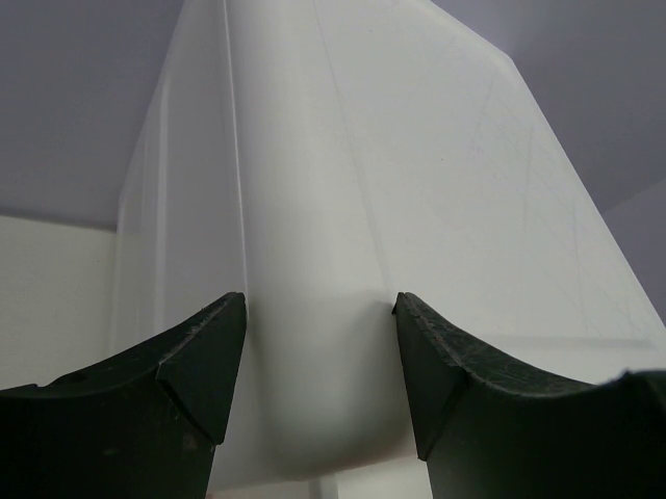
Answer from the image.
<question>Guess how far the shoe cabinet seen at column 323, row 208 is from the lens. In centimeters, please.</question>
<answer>15.7 centimeters from the camera.</answer>
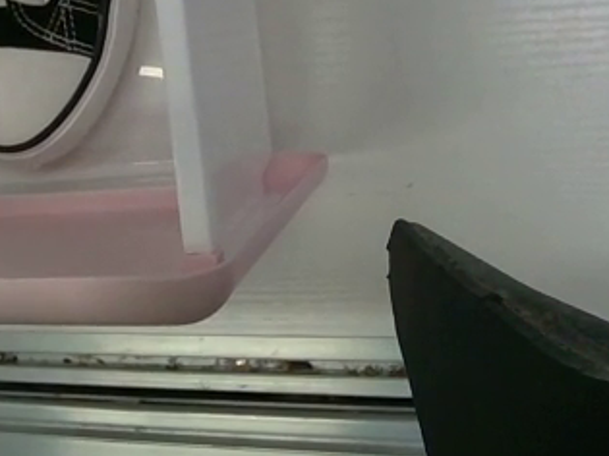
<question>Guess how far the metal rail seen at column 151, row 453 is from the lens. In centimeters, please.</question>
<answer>44.3 centimeters from the camera.</answer>
